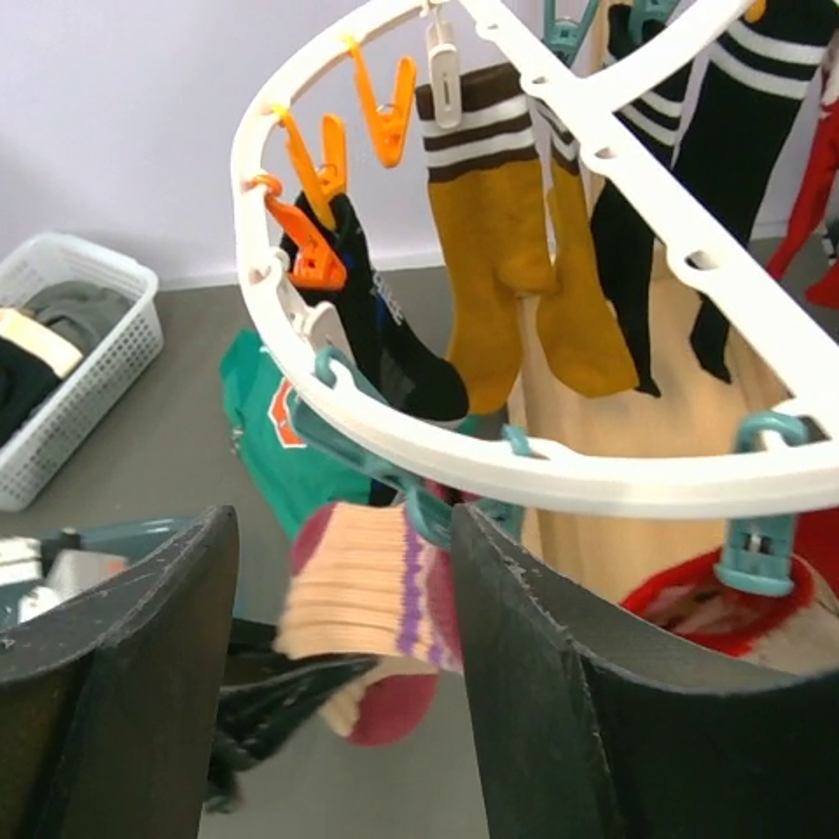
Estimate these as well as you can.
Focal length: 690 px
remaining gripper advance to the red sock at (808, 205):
12.3 inches
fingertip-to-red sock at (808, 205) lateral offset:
right: 11.7 inches
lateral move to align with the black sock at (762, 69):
right: 8.9 inches
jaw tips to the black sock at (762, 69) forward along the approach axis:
12.2 inches
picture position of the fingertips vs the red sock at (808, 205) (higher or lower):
lower
